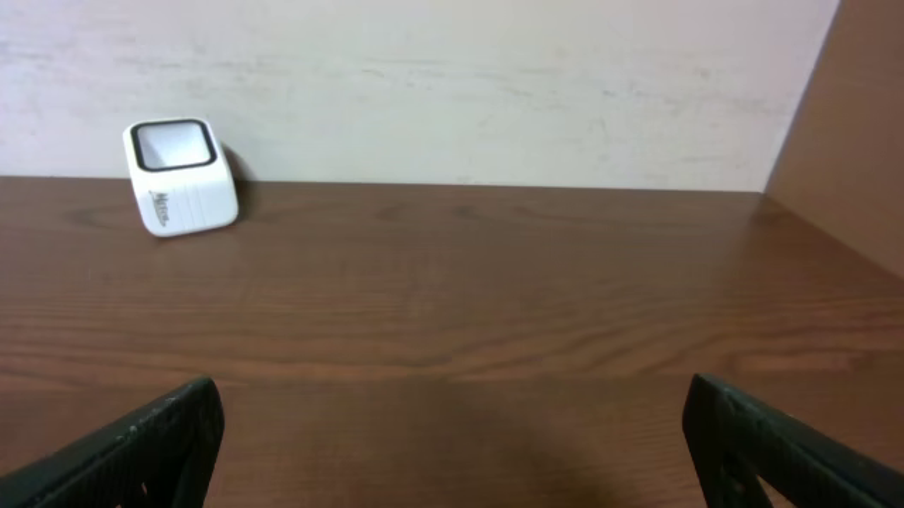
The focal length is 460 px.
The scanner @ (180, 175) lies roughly 44.7 centimetres from the fingertips.
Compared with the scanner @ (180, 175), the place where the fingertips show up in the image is lower.
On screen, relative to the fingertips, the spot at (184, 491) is lower.
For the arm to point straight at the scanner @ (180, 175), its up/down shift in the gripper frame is 4.5 centimetres down.
